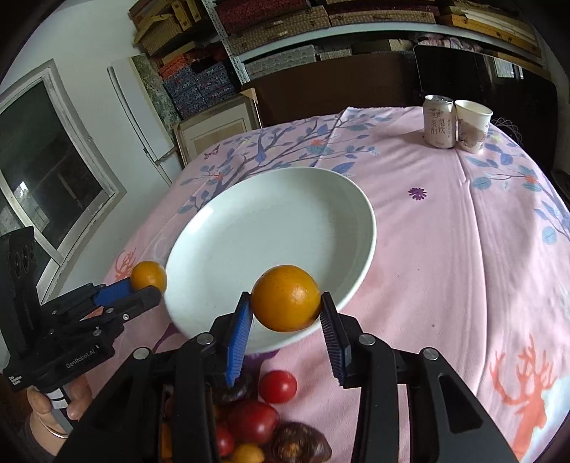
Query: So how far is the tablecloth @ <445, 249> from the point at <367, 423>? (Unit: cm)
Result: approx 20.6 cm
Query: So how far is the point at <315, 180> from the point at <118, 160>? (Unit: cm)
Result: approx 133.1 cm
Query: So how far is the point at <242, 413> from the point at <123, 265>? (Unit: cm)
Result: approx 39.3 cm
Query: So how far is the point at <265, 135> from the point at <311, 154>? (Unit: cm)
Result: approx 21.3 cm
Query: Tell me how far into the scene the point at <265, 135> sits, measured from the camera. (Unit: cm)
Result: That's 53.8 cm.
Query: Tell me the distance from the viewpoint to the tablecloth @ <445, 249>. (Unit: cm)
Result: Maybe 18.3 cm.
